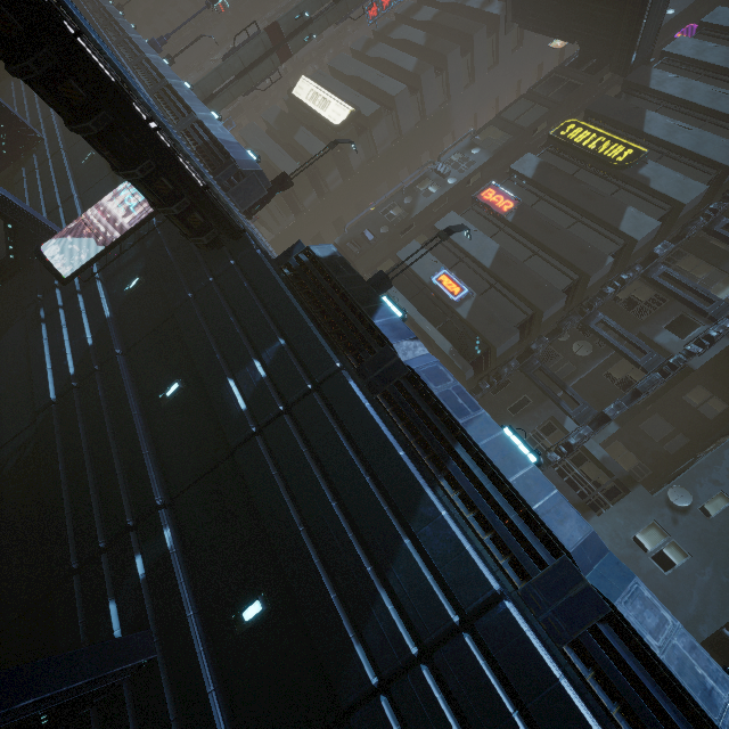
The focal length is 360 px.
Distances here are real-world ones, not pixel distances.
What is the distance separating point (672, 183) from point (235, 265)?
22.4 m

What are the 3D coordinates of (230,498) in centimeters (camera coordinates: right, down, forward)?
(-339, 339, 924)

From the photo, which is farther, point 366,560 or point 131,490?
point 131,490

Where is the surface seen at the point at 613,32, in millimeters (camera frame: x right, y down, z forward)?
(16099, -21478, 23578)

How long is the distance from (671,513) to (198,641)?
1901 centimetres

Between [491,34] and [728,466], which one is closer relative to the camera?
[728,466]

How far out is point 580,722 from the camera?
5625 millimetres

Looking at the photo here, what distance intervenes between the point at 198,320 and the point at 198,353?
4.21 feet

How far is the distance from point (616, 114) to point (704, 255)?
9916mm

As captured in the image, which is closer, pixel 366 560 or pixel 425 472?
pixel 366 560

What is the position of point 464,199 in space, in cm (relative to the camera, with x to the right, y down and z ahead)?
(735, -1214, 2689)

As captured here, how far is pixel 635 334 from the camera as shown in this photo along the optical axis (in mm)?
19516

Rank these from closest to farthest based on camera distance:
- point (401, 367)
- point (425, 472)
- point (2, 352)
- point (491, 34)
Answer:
point (425, 472)
point (401, 367)
point (2, 352)
point (491, 34)

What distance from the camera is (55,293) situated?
1537 cm

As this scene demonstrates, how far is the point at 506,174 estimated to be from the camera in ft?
87.2

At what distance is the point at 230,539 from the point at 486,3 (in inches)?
1891

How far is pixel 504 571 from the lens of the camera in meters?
7.72

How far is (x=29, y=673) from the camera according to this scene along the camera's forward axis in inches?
237

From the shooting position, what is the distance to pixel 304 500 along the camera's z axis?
840cm

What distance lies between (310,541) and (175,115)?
76.4 feet

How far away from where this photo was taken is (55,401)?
12.8m

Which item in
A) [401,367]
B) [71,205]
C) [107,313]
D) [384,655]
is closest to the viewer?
[384,655]

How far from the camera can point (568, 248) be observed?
19422mm
